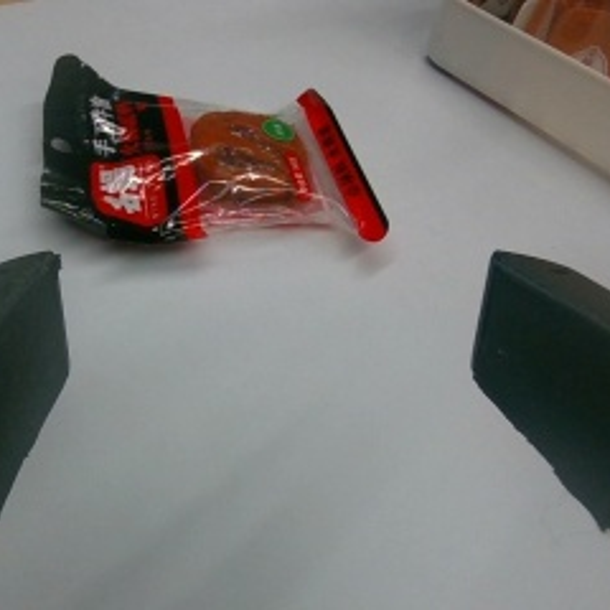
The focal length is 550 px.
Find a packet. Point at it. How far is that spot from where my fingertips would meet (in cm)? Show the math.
Where the fingertips would meet: pixel (260, 281), depth ≈ 10.8 cm
Packet: pixel (171, 171), depth ≈ 25.2 cm
Ahead = object depth - fingertip depth = 25.2 - 10.8 = 14.4 cm
Right of the fingertips ≈ -3.4 cm
Down from the fingertips ≈ -5.7 cm
Distance = √(ahead² + right² + down²) = √(14.4² + (-3.4)² + (-5.7)²) = 15.9 cm
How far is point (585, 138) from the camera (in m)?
0.346
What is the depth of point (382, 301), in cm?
24.9
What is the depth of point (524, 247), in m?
0.294
